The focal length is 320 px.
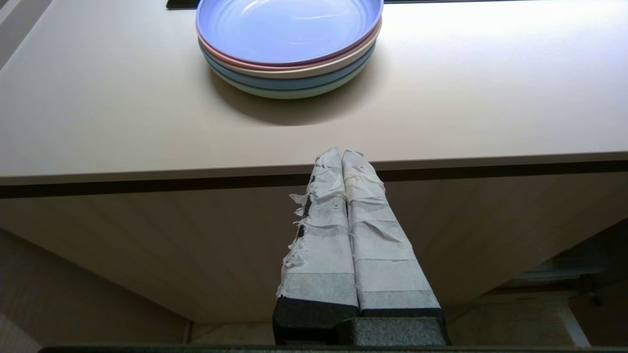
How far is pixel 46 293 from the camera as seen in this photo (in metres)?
0.454

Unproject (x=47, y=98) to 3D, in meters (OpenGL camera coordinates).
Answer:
(-0.267, 0.083, -0.315)

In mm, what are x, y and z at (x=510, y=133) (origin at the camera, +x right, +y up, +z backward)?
(177, 43, -285)

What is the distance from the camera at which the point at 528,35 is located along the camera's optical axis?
1.123 ft

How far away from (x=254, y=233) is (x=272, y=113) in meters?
0.156

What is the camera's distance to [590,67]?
1.047ft

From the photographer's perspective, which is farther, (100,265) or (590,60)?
(100,265)

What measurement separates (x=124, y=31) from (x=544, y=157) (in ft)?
1.478

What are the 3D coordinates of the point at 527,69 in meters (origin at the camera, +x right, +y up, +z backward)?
(0.215, 0.113, -0.320)

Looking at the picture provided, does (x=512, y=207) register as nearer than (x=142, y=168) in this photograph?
No

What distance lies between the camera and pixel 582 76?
12.36 inches

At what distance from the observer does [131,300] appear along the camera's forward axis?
0.653 metres

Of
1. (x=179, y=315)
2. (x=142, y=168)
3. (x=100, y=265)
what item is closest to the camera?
(x=142, y=168)

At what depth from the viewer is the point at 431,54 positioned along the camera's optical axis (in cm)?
33.2

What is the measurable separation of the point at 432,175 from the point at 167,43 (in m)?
0.313

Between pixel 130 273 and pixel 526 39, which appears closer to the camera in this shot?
pixel 526 39

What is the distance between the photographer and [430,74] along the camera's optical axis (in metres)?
0.319

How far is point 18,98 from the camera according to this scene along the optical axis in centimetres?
31.6

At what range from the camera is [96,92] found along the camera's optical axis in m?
0.317

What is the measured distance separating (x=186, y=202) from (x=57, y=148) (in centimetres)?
12.2

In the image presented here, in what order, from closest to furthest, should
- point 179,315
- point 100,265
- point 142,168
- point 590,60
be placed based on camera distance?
point 142,168, point 590,60, point 100,265, point 179,315

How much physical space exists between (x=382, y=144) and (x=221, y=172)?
14.3 centimetres

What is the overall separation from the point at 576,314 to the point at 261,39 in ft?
3.757
